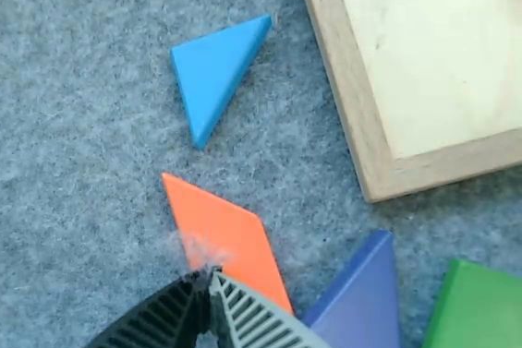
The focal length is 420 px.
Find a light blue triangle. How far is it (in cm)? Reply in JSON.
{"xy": [211, 63], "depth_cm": 13.4}
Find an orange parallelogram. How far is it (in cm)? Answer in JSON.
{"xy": [219, 231], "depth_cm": 12.8}
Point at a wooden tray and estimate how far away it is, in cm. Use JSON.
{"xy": [424, 65], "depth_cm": 13.0}
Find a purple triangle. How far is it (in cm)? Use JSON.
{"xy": [354, 315], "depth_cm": 11.6}
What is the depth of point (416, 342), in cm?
12.5
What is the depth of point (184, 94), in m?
0.135
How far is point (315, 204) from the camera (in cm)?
13.4
